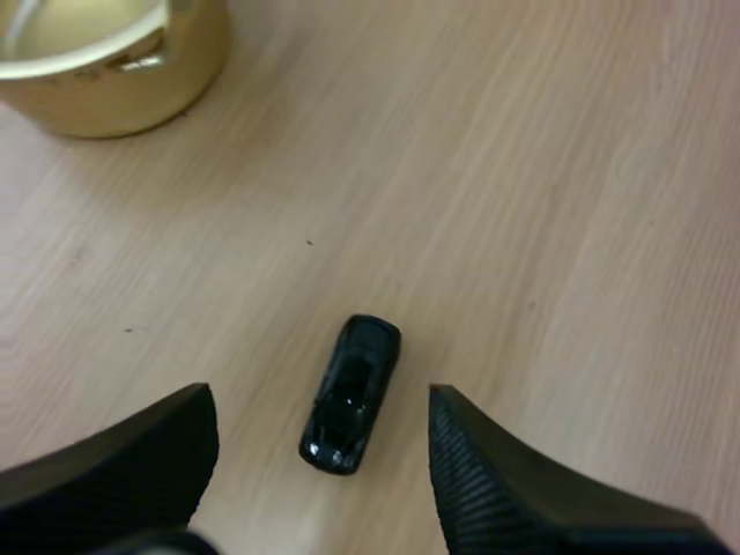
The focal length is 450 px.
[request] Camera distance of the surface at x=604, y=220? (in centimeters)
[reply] I'd estimate 22.6 cm.
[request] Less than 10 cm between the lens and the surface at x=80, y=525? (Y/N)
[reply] Y
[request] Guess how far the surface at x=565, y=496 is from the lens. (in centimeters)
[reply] Close to 6.4 cm.
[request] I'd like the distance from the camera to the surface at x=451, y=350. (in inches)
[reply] The depth is 8.2 in.
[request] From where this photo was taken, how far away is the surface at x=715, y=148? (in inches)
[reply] About 9.4 in from the camera.
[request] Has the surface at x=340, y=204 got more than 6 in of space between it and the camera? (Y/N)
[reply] Y
